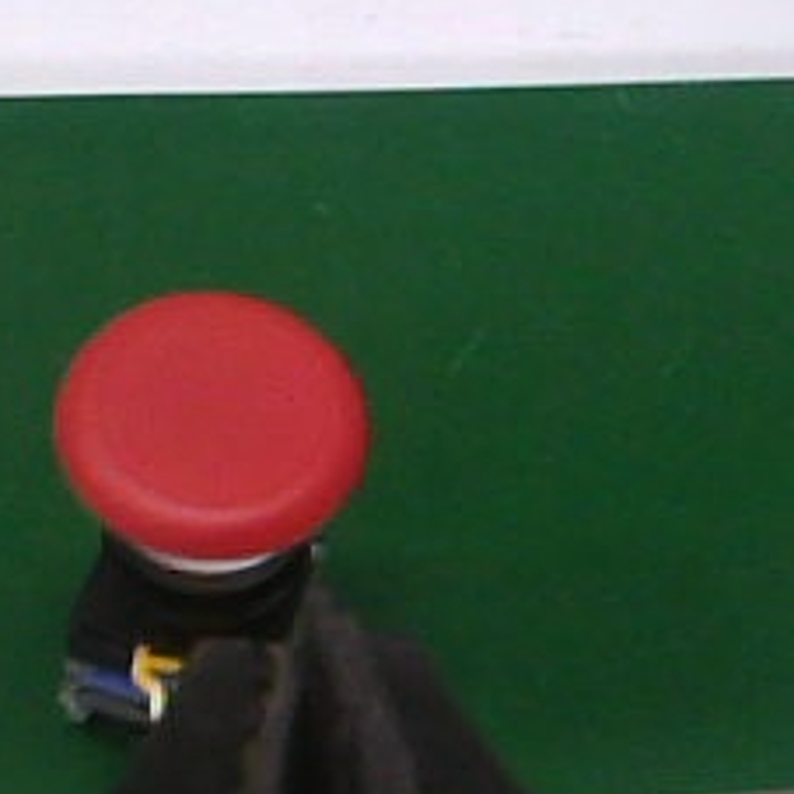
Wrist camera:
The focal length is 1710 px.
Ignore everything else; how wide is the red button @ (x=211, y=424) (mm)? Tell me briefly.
roughly 41mm
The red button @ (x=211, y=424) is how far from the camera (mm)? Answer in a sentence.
It's about 224mm away.
